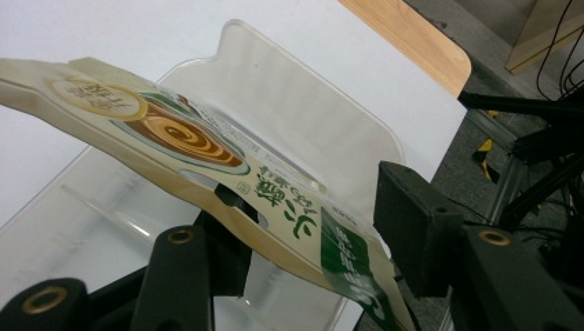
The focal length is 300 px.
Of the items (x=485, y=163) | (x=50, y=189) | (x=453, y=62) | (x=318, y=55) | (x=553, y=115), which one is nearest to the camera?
(x=50, y=189)

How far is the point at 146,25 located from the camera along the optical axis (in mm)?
241

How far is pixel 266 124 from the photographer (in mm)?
209

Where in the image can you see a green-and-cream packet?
[227, 186]

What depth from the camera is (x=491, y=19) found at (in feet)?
4.306

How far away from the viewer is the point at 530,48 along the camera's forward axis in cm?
117.2

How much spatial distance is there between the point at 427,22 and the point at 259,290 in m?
0.348

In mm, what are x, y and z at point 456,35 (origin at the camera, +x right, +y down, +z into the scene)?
(683, -538, 1230)

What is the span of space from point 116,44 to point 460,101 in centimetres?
117.8

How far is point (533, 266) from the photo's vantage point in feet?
0.187

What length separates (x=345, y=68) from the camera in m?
0.280

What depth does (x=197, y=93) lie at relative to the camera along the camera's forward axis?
0.205 metres

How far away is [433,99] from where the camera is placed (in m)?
0.296

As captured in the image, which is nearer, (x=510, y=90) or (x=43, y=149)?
(x=43, y=149)

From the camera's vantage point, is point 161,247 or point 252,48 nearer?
point 161,247

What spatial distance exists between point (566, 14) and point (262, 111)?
138.9cm

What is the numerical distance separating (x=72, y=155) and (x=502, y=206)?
1220mm

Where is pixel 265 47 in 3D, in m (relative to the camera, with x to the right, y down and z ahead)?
(-0.014, -0.064, 0.162)
